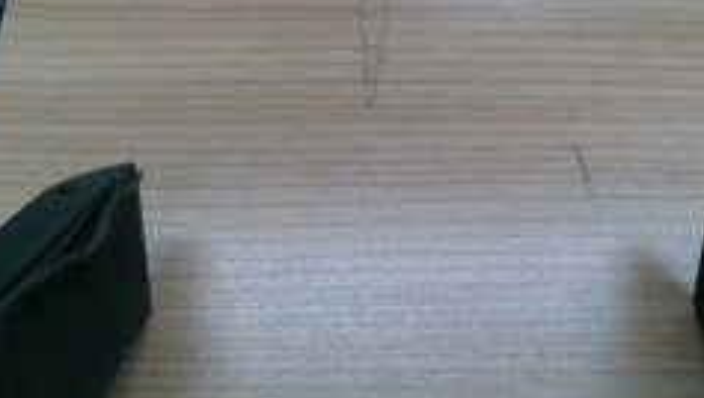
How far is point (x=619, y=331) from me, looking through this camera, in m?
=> Close to 0.099 metres.
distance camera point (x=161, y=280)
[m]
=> About 0.105 metres from the camera.
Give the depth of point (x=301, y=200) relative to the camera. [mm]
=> About 109 millimetres.
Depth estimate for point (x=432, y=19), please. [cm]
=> 12.4 centimetres.
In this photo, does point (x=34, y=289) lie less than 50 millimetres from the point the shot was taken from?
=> Nope.
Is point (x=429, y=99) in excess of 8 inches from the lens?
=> Nope.
